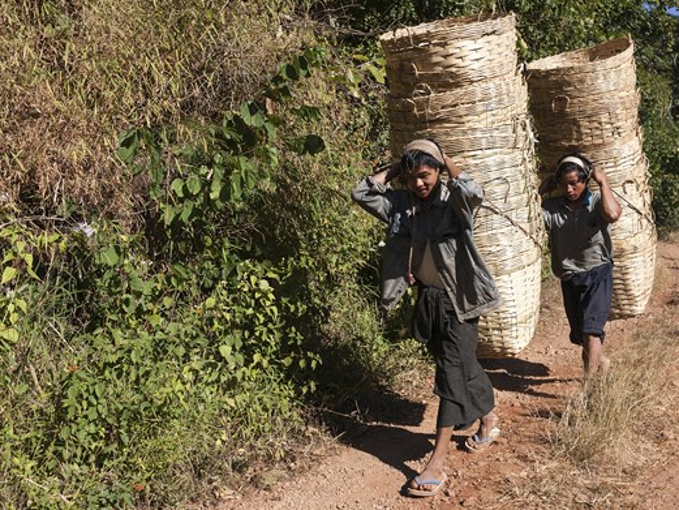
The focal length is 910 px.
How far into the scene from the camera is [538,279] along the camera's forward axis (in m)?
5.03

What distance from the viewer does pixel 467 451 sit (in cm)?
464

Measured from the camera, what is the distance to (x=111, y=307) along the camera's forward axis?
4.06 meters

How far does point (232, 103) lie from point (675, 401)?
3.06m

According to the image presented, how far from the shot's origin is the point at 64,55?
442 centimetres

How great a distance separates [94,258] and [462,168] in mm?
1855

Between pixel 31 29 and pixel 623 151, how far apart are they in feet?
11.6

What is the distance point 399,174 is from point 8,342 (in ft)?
6.30

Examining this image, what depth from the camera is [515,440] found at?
4.72m

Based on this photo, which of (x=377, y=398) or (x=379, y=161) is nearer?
(x=377, y=398)

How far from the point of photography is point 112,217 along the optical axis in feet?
14.3

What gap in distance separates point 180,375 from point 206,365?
27cm

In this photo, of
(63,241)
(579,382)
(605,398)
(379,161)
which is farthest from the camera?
(379,161)

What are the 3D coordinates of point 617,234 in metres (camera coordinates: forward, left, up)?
(5.86, -1.80, 0.14)

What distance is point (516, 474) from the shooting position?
4.30m

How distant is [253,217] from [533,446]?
1.85m

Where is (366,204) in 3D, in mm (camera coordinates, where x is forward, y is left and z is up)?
(4276, -129, 240)

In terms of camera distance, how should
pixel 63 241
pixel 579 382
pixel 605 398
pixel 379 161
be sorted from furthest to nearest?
pixel 379 161, pixel 579 382, pixel 605 398, pixel 63 241

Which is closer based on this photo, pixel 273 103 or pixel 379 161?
pixel 273 103

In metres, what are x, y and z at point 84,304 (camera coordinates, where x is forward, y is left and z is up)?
(4.09, 1.15, -0.22)

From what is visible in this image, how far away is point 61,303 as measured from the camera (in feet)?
13.3

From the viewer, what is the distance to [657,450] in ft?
15.1
